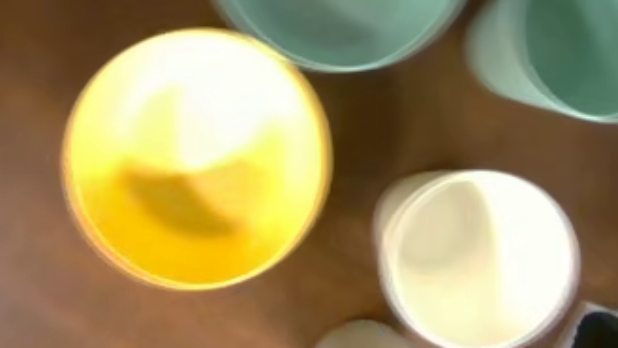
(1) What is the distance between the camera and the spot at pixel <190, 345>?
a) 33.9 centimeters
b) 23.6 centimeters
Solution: a) 33.9 centimeters
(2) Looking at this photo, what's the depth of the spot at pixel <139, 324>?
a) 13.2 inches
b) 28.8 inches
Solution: a) 13.2 inches
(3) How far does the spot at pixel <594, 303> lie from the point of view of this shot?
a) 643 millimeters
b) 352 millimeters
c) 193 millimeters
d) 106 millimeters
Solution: b) 352 millimeters
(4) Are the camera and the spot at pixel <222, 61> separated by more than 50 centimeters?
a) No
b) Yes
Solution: a) No
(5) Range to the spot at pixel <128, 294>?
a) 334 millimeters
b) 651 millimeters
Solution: a) 334 millimeters
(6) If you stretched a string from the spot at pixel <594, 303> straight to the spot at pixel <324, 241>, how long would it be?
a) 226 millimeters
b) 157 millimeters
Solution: b) 157 millimeters
